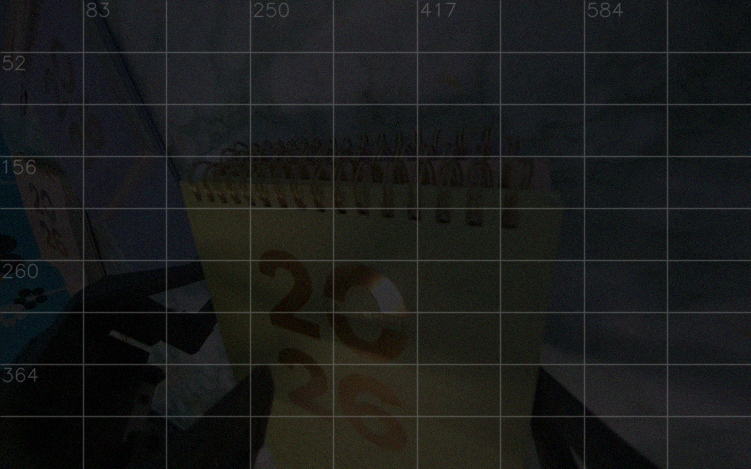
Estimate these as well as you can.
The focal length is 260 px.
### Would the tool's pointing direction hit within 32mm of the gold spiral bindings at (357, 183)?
no

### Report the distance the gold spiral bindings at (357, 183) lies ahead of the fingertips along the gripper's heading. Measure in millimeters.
around 15mm

